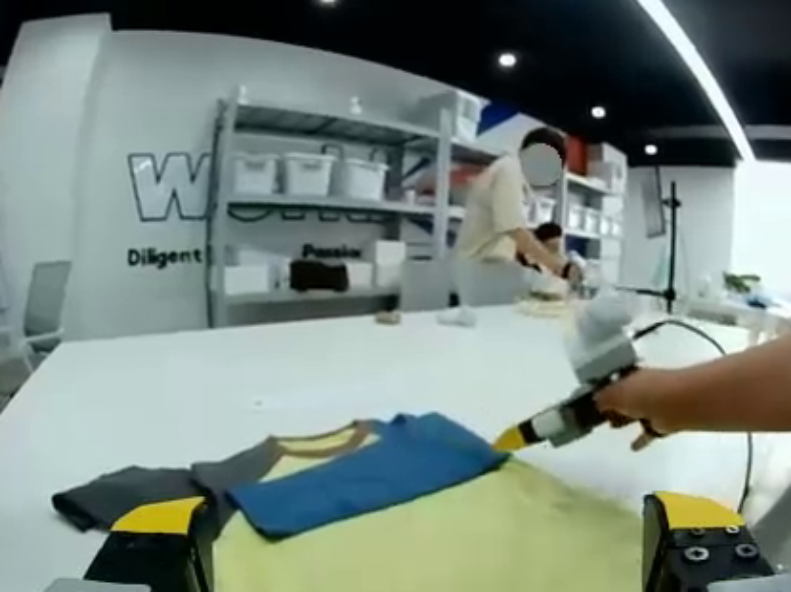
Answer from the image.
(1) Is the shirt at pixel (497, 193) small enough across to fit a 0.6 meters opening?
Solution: Yes.
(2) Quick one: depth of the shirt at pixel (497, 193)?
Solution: ~1.79 meters.
